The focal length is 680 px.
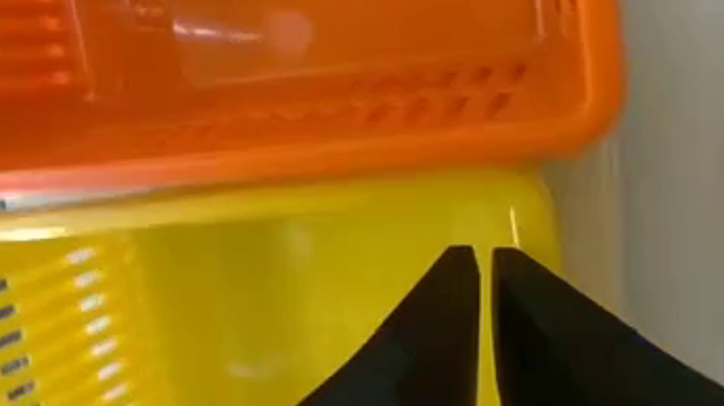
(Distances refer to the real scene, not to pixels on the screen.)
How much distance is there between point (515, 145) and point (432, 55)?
103 millimetres

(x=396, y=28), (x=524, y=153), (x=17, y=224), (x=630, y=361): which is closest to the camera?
(x=630, y=361)

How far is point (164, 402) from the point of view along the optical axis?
0.267 metres

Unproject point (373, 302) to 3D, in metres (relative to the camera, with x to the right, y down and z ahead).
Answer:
(0.005, 0.035, 0.243)

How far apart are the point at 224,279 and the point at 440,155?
0.499 feet

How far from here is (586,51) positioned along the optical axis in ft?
0.364

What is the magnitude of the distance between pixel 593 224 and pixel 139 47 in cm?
16.9

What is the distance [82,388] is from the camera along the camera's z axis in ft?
0.778

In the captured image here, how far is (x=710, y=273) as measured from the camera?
21.1cm

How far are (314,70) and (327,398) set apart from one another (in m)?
0.176

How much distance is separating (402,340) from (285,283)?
0.596 ft

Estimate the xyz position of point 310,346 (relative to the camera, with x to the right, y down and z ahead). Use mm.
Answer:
(-18, 52, 255)

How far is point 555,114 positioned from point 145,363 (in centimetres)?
19.8

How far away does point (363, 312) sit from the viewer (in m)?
0.245

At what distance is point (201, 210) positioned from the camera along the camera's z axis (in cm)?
14.3

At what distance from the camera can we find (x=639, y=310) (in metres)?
0.223

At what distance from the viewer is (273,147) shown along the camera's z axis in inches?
5.38

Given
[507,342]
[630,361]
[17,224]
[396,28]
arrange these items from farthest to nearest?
[396,28], [17,224], [507,342], [630,361]

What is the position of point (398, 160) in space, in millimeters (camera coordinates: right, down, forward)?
(7, -8, 126)

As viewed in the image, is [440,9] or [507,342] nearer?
[507,342]

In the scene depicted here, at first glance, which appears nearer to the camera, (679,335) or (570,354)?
(570,354)

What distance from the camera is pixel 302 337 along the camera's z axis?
0.838 feet

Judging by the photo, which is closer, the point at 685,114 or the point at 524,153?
the point at 524,153
